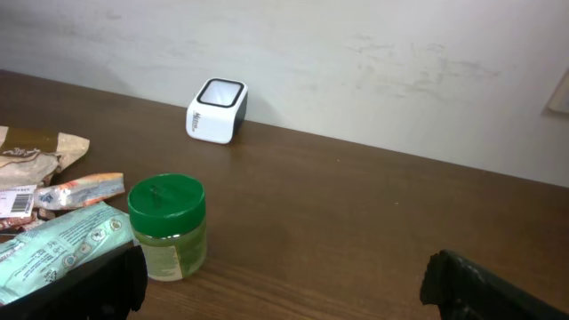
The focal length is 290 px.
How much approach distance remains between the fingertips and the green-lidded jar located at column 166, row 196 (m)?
0.148 meters
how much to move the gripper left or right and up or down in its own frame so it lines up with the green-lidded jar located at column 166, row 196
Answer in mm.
104 millimeters left / 67 millimeters down
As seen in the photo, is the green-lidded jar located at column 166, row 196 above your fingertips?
yes
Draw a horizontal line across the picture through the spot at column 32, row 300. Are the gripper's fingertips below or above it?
above
